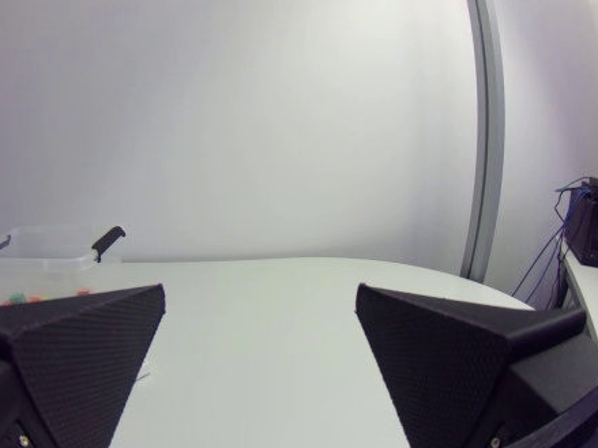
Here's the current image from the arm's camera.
Depth of the point at (x=211, y=18) from the viewer?
621 millimetres

depth from camera for the point at (x=421, y=180)
843 millimetres

Tell me the distance from the viewpoint to the container at (x=46, y=249).
466 millimetres

Depth of the point at (x=190, y=439) from the viewer?
281 millimetres

